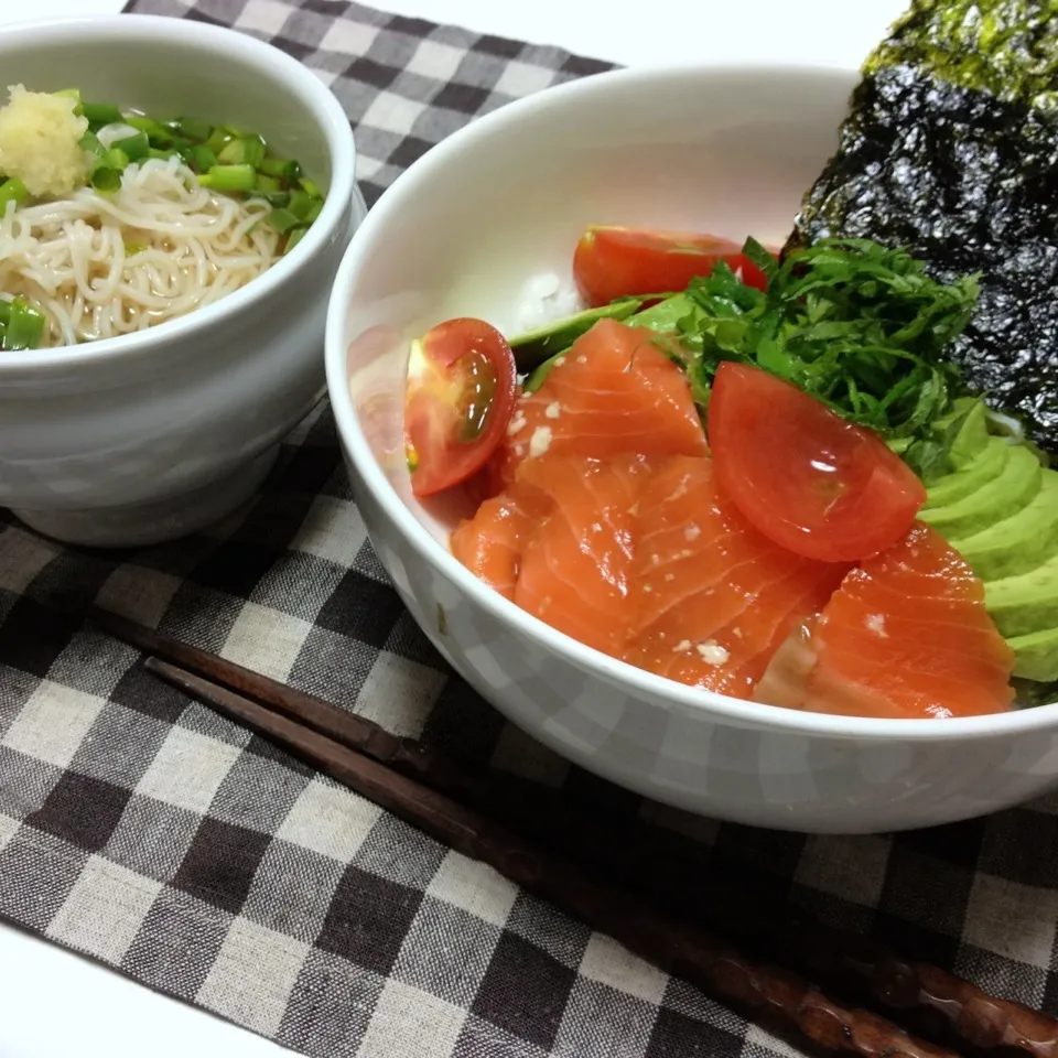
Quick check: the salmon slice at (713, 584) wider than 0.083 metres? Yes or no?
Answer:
No.
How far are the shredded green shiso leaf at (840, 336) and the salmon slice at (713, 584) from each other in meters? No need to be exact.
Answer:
0.06 metres.
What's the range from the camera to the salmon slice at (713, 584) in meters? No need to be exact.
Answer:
0.30 metres.
